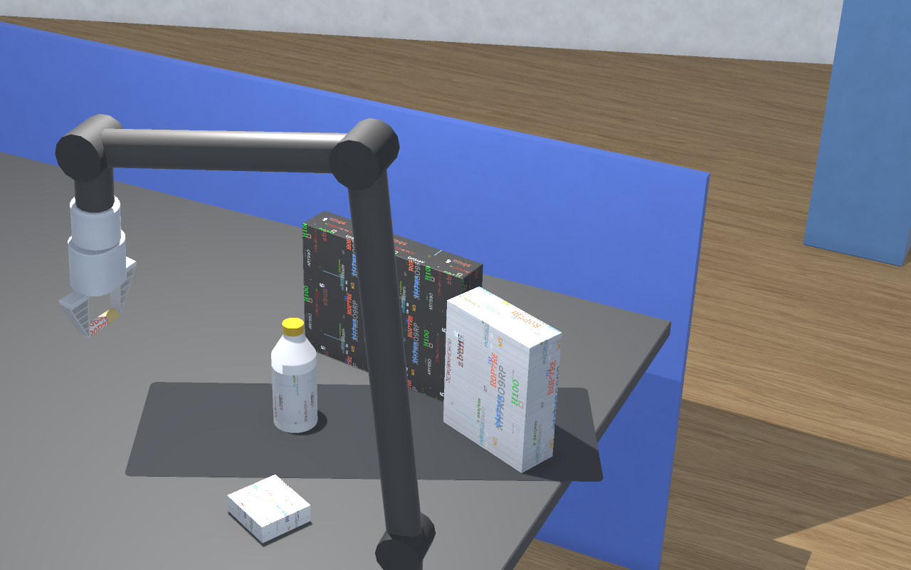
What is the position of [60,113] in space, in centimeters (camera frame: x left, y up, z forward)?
(78.3, 33.9, 291.2)

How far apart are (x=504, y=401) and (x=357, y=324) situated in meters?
0.315

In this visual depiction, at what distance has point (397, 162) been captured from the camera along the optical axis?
261.4cm

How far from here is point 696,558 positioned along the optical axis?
2.827 m

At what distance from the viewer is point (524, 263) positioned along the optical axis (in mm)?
2593

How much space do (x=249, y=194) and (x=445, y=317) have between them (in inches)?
31.44

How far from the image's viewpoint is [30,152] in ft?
9.822

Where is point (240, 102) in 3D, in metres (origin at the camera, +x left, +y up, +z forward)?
(0.395, 0.336, 2.705)

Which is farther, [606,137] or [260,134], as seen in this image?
[606,137]

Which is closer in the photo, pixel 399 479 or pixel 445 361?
pixel 399 479

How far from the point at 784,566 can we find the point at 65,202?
152.5 cm

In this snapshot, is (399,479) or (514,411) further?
(514,411)

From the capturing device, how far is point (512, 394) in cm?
200.5

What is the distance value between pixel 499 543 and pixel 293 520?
0.887ft

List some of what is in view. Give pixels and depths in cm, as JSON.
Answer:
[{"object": "box", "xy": [501, 377], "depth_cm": 201.2}, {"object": "battery", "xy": [102, 321], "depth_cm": 171.5}]

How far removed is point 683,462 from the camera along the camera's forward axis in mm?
3097

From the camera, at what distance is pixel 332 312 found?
225.0 cm

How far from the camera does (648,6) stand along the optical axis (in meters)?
5.140
